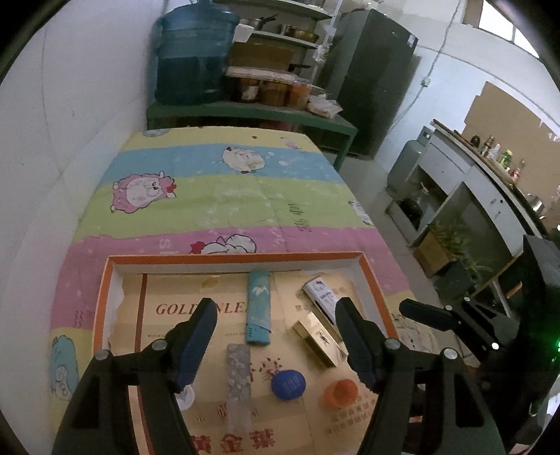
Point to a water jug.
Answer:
(194, 56)

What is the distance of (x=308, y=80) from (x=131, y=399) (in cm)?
201.9

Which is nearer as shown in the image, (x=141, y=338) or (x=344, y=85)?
(x=141, y=338)

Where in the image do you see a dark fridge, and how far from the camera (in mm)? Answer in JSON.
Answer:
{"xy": [371, 77], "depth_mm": 1279}

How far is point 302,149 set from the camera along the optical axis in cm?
50.0

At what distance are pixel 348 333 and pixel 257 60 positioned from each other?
2.963 feet

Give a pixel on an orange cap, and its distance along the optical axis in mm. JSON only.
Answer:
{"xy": [340, 393], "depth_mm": 162}

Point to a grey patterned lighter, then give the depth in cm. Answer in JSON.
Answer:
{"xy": [239, 382], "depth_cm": 14.6}

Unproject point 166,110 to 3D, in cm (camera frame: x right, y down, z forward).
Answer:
(-36.6, -44.0, 53.9)

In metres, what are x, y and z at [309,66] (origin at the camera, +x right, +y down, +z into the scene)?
(0.256, -1.403, 1.257)

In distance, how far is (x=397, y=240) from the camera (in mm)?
1228

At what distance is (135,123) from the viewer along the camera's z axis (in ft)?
1.438

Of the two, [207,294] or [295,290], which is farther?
[295,290]

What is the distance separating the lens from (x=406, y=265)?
3.613ft

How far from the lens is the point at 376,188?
1.608m

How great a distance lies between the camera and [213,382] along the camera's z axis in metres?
0.155

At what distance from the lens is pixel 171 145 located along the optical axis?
0.395 metres

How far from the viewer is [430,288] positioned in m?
1.030

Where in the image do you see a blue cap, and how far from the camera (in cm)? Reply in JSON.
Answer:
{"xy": [288, 384], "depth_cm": 15.8}

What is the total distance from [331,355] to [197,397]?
0.129m

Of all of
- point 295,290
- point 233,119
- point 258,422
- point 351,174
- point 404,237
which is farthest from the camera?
point 351,174

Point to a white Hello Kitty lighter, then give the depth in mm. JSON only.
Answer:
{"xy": [324, 298], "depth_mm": 227}

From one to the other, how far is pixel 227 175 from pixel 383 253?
29.5 cm
